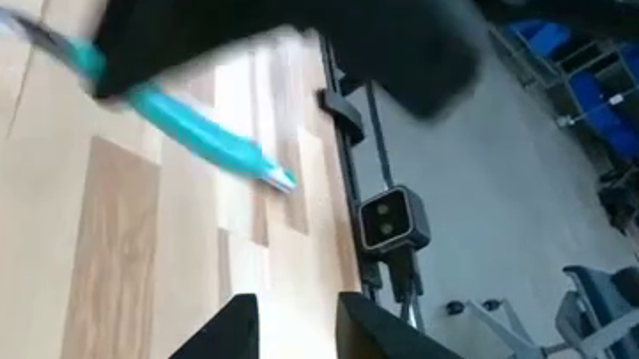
[request] In this picture, how far from the camera is the surface at (x=507, y=200)?
Options: 3.7 m | 7.3 m
[reply] 3.7 m
[request] In this picture, how far from the camera is the surface at (x=413, y=133)?
Options: 2.1 m | 3.1 m
[reply] 3.1 m
[request] In this picture, how far from the camera is the surface at (x=0, y=57)?
Options: 0.3 m | 0.5 m
[reply] 0.3 m
[request] In this picture, how far from the camera is the surface at (x=508, y=198)?
Options: 2.0 m | 7.0 m | 3.8 m
[reply] 3.8 m
[request] In this picture, how far from the camera is the surface at (x=542, y=91)?
Options: 9.5 m | 1.9 m | 3.2 m | 5.5 m
[reply] 5.5 m
[request] In this picture, how far from the camera is the surface at (x=53, y=20)?
Options: 1.1 m | 0.6 m | 0.2 m | 0.3 m
[reply] 0.3 m
[request] The surface at (x=53, y=20) from the surface at (x=413, y=133), distance?
Options: 1.5 m | 2.9 m
[reply] 2.9 m
[request] The surface at (x=0, y=57) from the surface at (x=542, y=91), distance?
Options: 36.2 m | 10.6 m | 5.7 m | 19.6 m
[reply] 5.7 m
